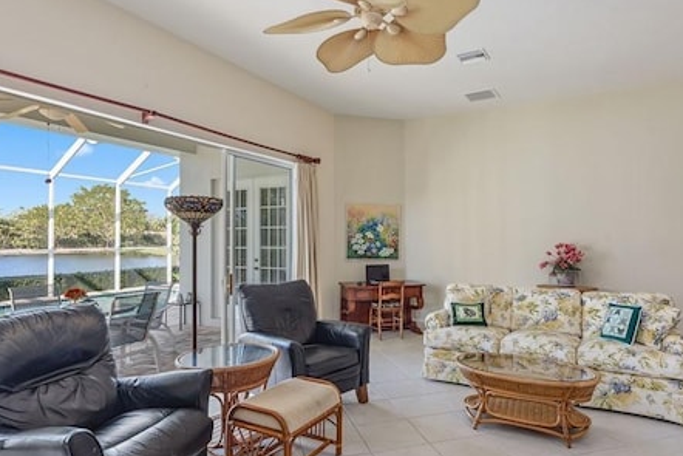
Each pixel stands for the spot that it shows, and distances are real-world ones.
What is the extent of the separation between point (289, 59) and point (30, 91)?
225 cm

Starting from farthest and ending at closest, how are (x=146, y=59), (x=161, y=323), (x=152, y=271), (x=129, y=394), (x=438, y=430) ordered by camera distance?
1. (x=152, y=271)
2. (x=161, y=323)
3. (x=146, y=59)
4. (x=438, y=430)
5. (x=129, y=394)

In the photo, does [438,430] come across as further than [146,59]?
No

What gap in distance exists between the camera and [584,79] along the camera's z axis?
4.79 meters

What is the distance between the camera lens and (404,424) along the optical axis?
10.1 feet

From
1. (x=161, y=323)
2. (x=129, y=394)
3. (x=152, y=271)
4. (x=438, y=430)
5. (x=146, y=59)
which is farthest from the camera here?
(x=152, y=271)

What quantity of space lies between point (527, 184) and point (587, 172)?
73 cm

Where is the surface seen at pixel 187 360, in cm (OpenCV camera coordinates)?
(-95, 84, 276)

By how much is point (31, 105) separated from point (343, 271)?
13.3ft

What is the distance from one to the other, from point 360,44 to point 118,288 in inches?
147

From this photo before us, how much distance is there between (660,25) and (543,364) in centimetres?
295

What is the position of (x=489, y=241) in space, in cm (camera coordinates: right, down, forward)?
(207, 20, 592)

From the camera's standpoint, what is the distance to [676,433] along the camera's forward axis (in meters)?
2.76

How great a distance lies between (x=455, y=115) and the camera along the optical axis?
628cm

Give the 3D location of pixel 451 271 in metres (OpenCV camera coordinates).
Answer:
(1.63, 0.64, 6.21)

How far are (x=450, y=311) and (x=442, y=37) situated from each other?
8.26 ft

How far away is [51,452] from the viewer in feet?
5.43

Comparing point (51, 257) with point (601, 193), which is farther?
point (601, 193)

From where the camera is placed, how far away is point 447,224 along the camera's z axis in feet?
20.6

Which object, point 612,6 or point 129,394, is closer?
point 129,394

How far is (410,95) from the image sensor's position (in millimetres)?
5476

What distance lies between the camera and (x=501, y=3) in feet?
10.8

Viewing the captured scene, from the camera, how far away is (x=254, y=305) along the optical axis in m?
3.58
